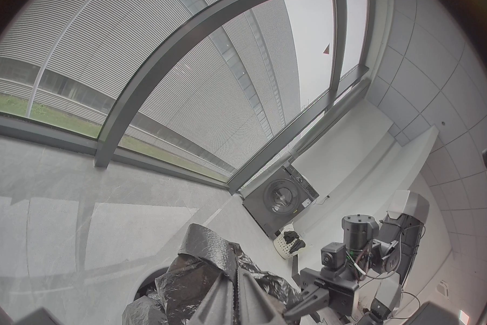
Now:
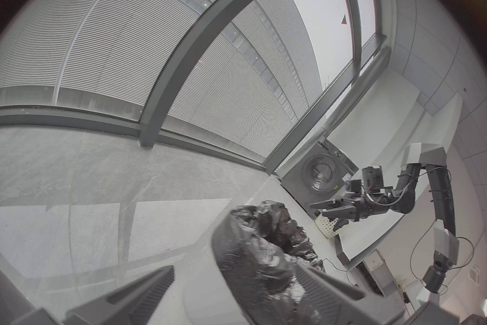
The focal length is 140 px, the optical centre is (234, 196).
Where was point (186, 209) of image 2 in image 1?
[128, 239]
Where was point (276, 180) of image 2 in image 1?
[239, 199]
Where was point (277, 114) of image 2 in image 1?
[243, 137]
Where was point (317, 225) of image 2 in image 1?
[275, 246]
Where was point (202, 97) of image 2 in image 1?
[162, 119]
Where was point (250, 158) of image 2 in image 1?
[213, 177]
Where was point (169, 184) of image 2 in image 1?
[115, 211]
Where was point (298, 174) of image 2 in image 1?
[260, 196]
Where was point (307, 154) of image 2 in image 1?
[271, 177]
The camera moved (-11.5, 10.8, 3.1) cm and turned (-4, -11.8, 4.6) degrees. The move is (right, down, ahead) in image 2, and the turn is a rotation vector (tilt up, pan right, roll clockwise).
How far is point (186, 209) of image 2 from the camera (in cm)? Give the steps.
In image 1: (128, 239)
Lens distortion: too large to triangulate
Depth ~ 48.6 cm
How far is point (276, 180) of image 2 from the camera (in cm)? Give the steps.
In image 1: (239, 199)
Lens distortion: small
With the camera's turn undone = (239, 199) rotated by (4, 11.8, -4.6) degrees = (268, 188)
Parallax in x = 268 - 276 = -8 px, too small to triangulate
Depth ~ 187.3 cm
